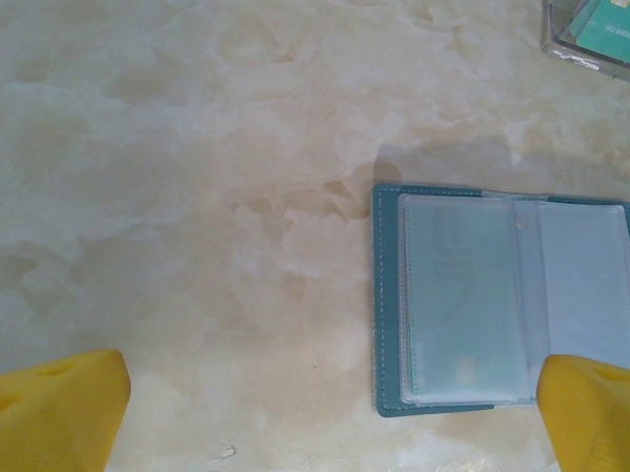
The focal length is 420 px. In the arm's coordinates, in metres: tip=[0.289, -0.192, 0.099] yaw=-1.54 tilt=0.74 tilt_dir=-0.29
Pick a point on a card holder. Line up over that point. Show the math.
Card holder: at (494, 282)
Where the gripper would land: (275, 349)
Error right in the image ≈ 0.101 m
Error up in the image ≈ 0.031 m
Image right, in the arm's axes = (cos(yaw), sin(yaw)) = (cos(-1.54), sin(-1.54)) = (0.031, -1.000)
Image up, in the arm's axes = (-sin(yaw), cos(yaw)) = (1.000, 0.031)
Move = error right × image right + error up × image up = 0.101 × (0.031, -1.000) + 0.031 × (1.000, 0.031) = (0.034, -0.100) m
Goal = tip + move = (0.289, -0.192) + (0.034, -0.100) = (0.323, -0.292) m
Distance to move = √(0.034² + (-0.100)²) = 0.106 m
Already lined up (within 0.02 m)? 0.106 ≥ 0.02, so no
